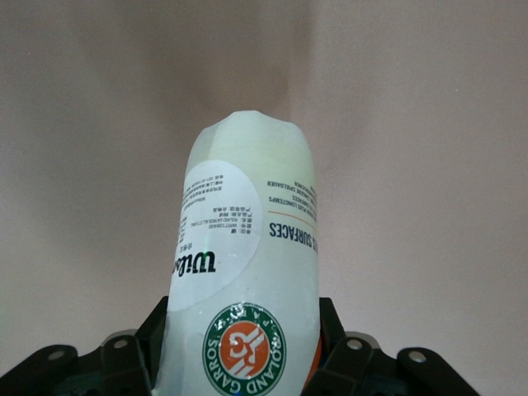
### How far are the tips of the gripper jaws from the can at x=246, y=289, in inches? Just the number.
2.3

